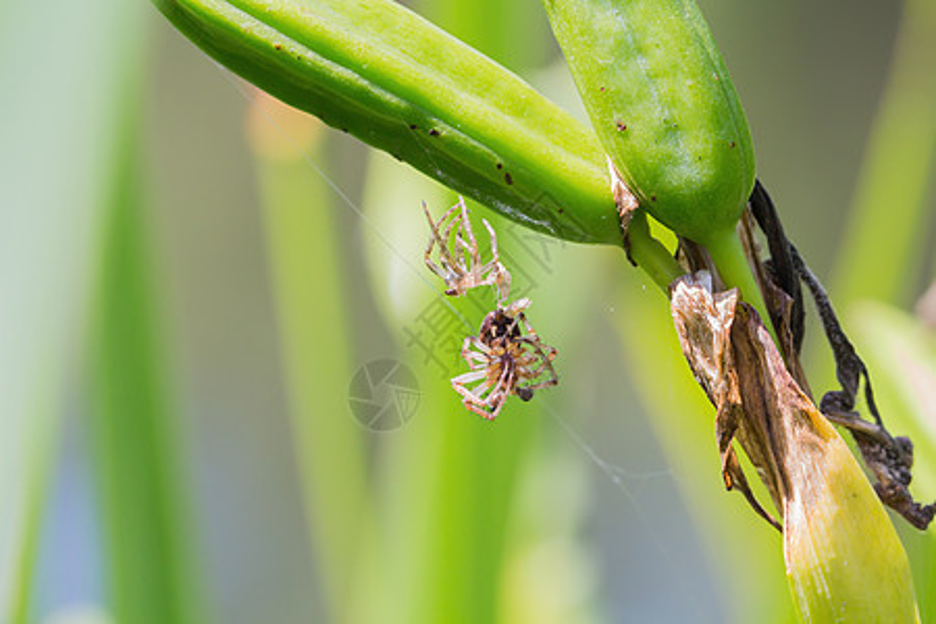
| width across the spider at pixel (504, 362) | 1.1 centimetres |
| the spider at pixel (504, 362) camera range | 18.1 centimetres |
